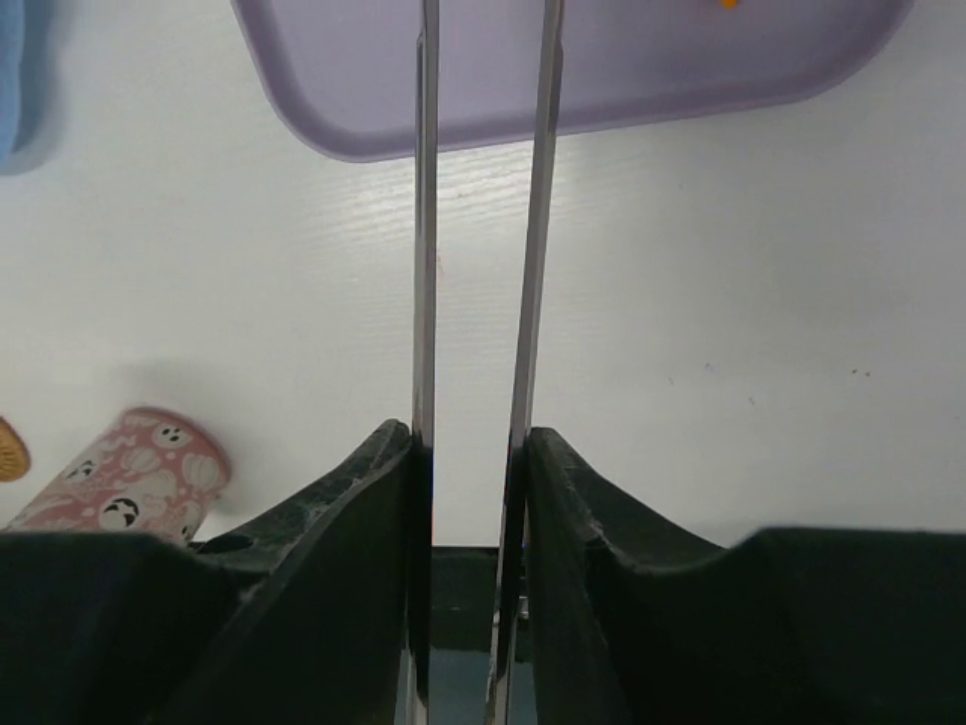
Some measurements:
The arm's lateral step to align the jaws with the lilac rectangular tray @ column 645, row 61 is 60 millimeters right.
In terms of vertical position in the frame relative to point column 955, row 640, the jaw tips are further up.
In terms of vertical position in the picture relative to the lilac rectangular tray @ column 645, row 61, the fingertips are further down.
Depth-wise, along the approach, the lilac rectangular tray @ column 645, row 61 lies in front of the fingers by 130 millimeters.
